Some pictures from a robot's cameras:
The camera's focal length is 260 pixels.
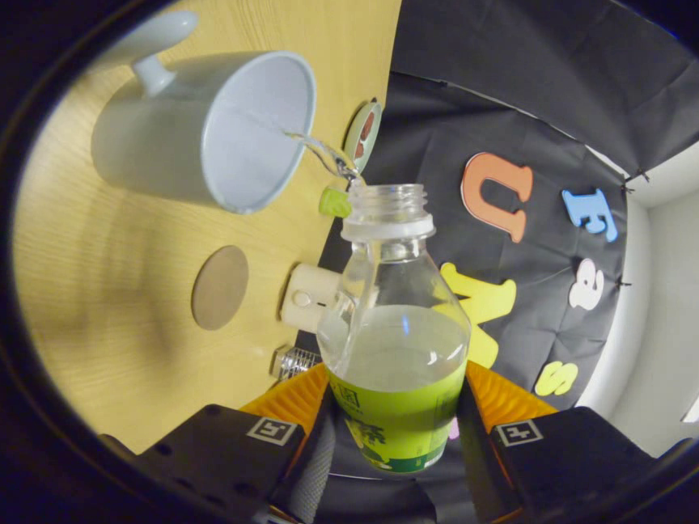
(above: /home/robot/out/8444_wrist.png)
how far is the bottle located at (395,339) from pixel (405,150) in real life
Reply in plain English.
The Euclidean distance from pixel (405,150) to the bottle located at (395,339) measures 32.1 inches.
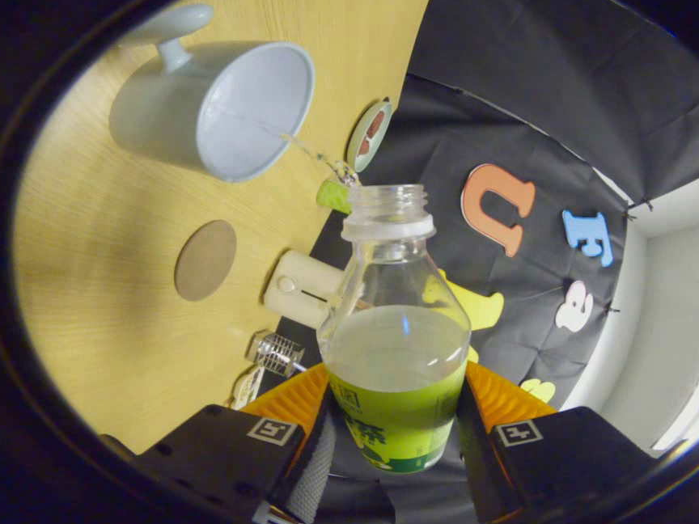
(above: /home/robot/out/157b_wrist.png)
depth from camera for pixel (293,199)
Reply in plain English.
From the viewpoint of this photo, pixel (293,199) is 18.0 inches away.
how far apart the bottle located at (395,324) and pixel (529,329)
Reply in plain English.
The estimated distance from pixel (529,329) to the bottle located at (395,324) is 37.1 inches.
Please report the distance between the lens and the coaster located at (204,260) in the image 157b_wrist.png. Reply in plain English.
The coaster located at (204,260) in the image 157b_wrist.png has a depth from the camera of 10.3 inches.
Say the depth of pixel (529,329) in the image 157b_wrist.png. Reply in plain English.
By my estimate, pixel (529,329) in the image 157b_wrist.png is 29.6 inches from the camera.
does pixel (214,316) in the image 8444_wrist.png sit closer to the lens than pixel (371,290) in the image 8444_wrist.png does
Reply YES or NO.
NO
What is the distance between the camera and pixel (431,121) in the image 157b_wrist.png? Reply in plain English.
From where the picture was taken, pixel (431,121) in the image 157b_wrist.png is about 30.3 inches away.
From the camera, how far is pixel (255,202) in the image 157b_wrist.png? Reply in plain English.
The camera's distance to pixel (255,202) in the image 157b_wrist.png comes out to 13.1 inches.
